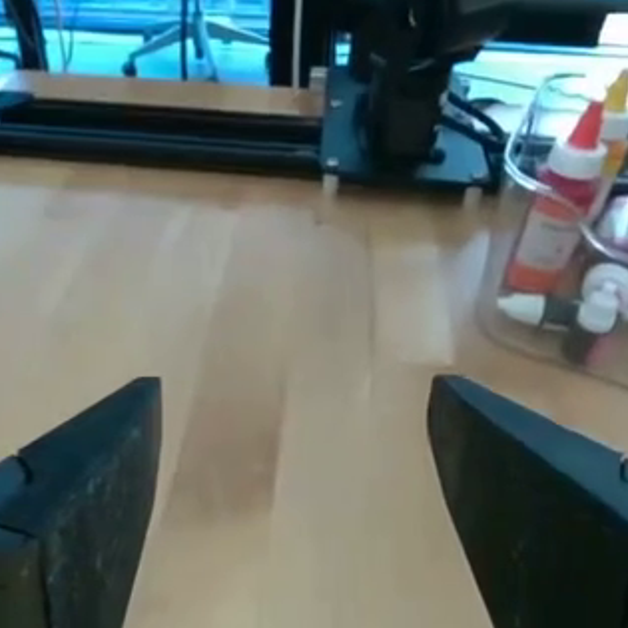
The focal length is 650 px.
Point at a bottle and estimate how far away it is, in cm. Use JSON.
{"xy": [571, 168], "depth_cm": 35.0}
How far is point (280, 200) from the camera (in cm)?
48.9
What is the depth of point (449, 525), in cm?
28.5
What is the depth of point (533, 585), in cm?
7.7
